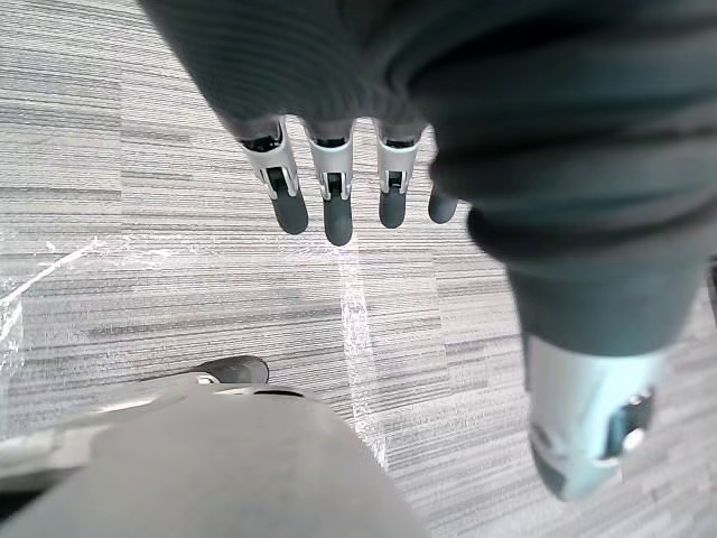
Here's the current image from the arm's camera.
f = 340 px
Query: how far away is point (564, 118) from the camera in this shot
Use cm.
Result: 4.6 centimetres
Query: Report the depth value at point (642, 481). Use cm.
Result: 90.3 centimetres
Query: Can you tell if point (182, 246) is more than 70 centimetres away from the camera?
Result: No
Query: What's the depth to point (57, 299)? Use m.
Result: 0.449 metres
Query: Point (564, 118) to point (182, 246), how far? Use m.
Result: 0.560 metres
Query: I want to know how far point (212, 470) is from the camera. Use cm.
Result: 14.6 centimetres
